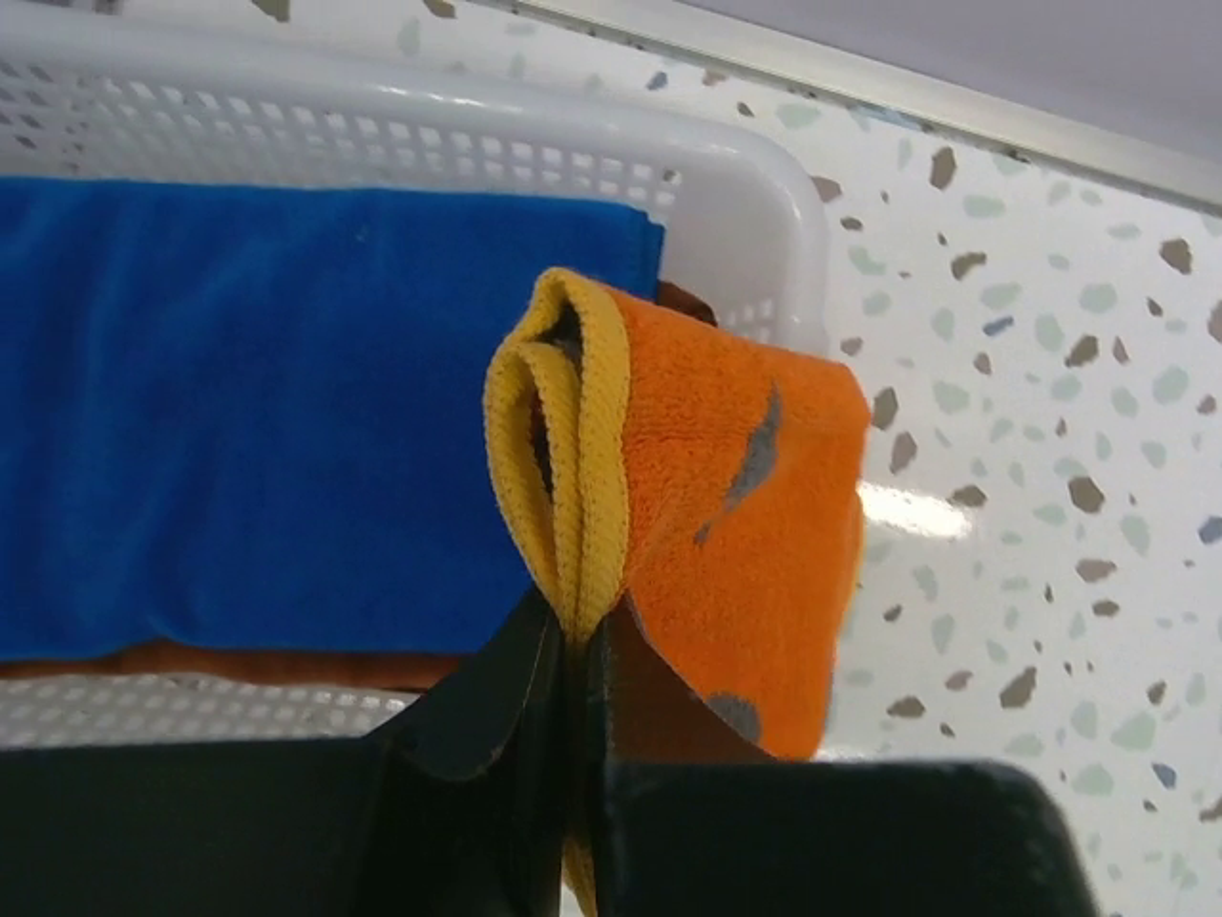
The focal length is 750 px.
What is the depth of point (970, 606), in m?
0.36
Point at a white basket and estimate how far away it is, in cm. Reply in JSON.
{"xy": [107, 96], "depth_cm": 24.6}
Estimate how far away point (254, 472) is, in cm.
26.9
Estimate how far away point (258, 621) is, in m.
0.27
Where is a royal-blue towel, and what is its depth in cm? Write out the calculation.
Location: (243, 467)
Endpoints: (331, 191), (331, 648)
Size in the image = 648 − 191 = 457 px
Real size ≈ 16.8 cm
Distance = focal length × real size ÷ size in the image = 750 × 16.8 ÷ 457 = 27.6 cm
